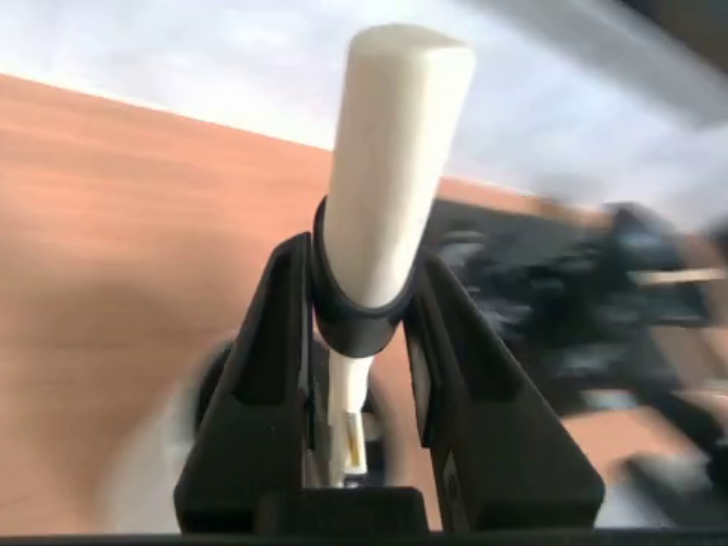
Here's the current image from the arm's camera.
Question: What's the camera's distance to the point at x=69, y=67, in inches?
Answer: 22.7 in or so.

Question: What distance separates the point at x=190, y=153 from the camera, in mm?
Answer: Roughly 615 mm.

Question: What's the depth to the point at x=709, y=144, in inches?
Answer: 47.4 in.

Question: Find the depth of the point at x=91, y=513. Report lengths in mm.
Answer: Its depth is about 353 mm.

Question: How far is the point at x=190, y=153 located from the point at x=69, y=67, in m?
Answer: It comes to 0.181 m.

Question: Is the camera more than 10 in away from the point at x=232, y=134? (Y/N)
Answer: Y

